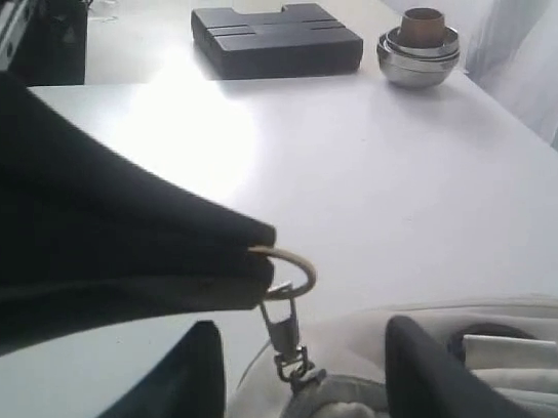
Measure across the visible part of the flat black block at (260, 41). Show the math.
Real size ≈ 29.3 cm
Opposite edges: (198, 45), (359, 37)
Size in pixels = √((359 − 198)² + (45 − 37)²) = 161 px
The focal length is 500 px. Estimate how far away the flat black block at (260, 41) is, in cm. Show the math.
Distance = focal length × real size / size in pixels = 500 × 29.3 / 161 = 91.0 cm
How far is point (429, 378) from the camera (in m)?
0.088
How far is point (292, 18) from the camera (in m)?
0.956
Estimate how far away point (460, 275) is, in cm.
53.5
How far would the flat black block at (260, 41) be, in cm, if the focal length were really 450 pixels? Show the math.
Distance = focal length × real size / size in pixels = 450 × 29.3 / 161 = 81.9 cm
